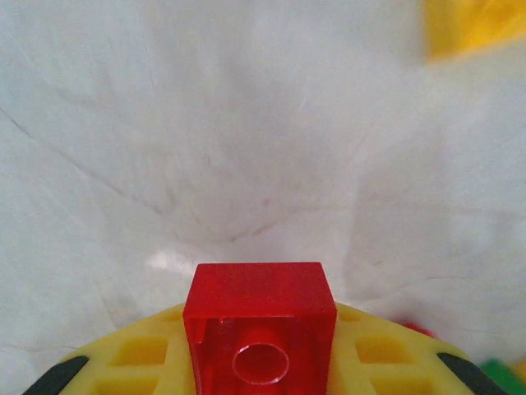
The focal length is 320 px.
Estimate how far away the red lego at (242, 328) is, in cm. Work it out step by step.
Physical span ≈ 3.0 cm
Edges: (185, 328), (334, 328)
Span in the image = 334 - 185 = 149 px
Distance = focal length * physical span / span in the image = 320 * 3.0 / 149 = 6.4 cm
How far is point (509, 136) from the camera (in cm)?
11.3
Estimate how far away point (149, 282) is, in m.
0.123
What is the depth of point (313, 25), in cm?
10.2
